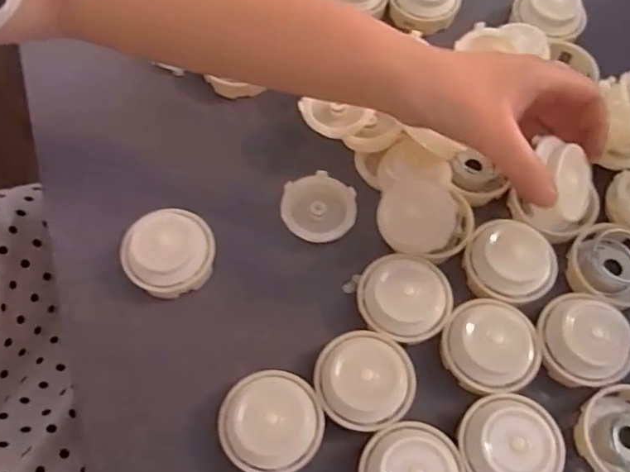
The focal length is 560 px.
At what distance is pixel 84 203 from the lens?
42.9cm

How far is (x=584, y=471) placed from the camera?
353 mm

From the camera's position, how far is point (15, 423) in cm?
49.9

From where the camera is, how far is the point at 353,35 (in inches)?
12.42

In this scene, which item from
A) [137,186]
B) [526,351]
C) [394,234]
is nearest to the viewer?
[526,351]

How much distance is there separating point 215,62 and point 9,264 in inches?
13.36

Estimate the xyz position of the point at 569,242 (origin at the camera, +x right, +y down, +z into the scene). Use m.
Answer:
(0.191, 0.006, 0.422)

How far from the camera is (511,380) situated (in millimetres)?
354

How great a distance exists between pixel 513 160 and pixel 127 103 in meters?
0.32

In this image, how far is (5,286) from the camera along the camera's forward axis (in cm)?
54.2

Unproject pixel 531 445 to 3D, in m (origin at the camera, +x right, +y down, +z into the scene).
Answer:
(0.129, 0.126, 0.331)

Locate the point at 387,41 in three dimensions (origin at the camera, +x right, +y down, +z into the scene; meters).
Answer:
(0.039, -0.105, 0.310)

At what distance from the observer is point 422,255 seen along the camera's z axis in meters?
0.40

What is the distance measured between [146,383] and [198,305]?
0.209 ft

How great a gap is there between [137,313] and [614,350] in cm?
32.8

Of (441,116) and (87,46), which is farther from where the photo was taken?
(87,46)

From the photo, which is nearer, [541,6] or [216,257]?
[216,257]

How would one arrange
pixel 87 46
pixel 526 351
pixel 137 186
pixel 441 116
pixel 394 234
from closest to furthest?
pixel 441 116, pixel 526 351, pixel 394 234, pixel 137 186, pixel 87 46

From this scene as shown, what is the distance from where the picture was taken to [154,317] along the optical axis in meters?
0.41

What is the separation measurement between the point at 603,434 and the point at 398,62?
0.27 m

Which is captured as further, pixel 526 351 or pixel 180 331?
pixel 180 331

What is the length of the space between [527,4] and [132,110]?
0.36 m

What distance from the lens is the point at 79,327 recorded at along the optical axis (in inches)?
15.90
